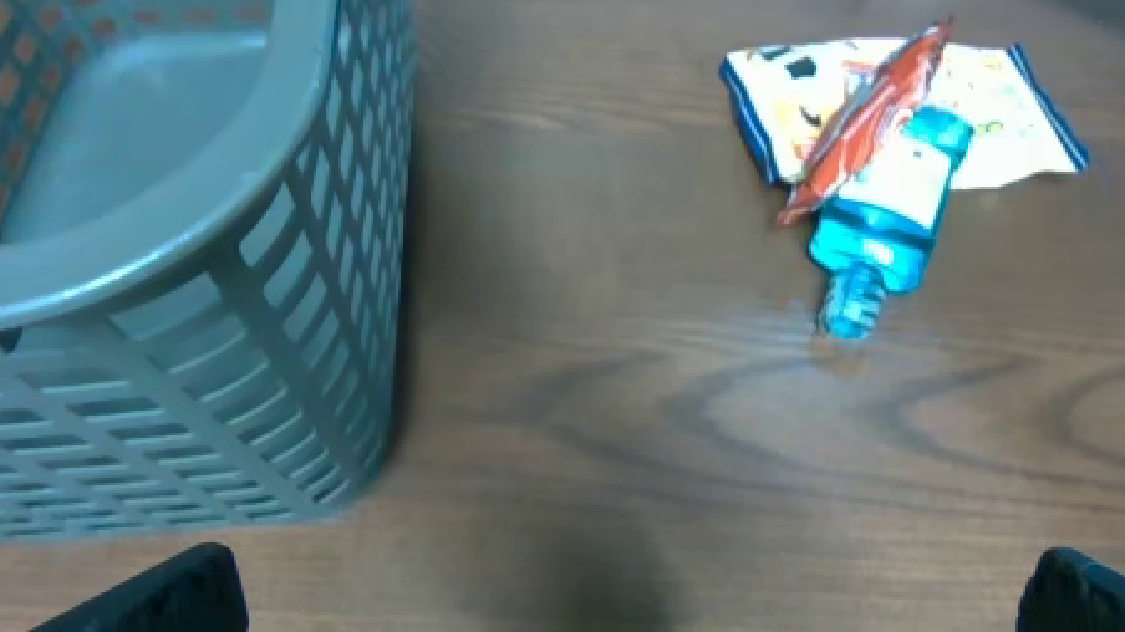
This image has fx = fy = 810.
Question: Depth estimate for the Listerine bottle at <872, 247>, please. Give it in centimeters.
Answer: 47.3

Question: For a 5.2 centimeters opening, is the Listerine bottle at <872, 247> narrow enough? True or false?
Answer: False.

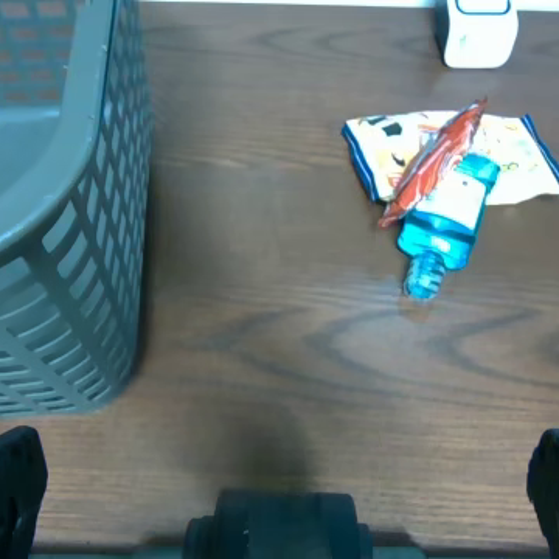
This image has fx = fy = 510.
Question: Depth estimate for the Listerine bottle at <437, 241>, please. Give it in centimeters.
Answer: 47.3

